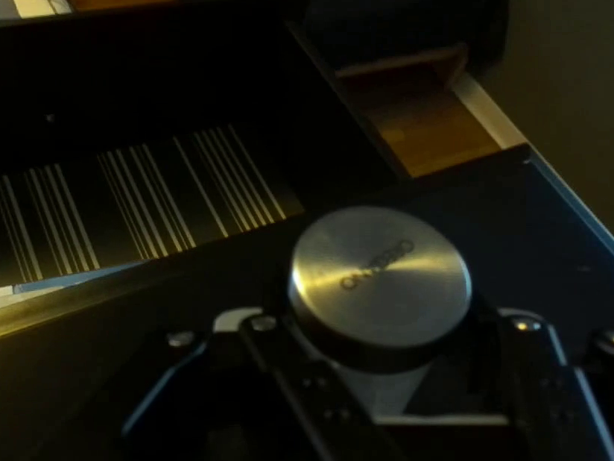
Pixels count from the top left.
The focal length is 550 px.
How wide should I open the fingers to get around the smooth metallic lid located at column 379, row 283 (cm)? Format: JSON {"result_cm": 4.4}
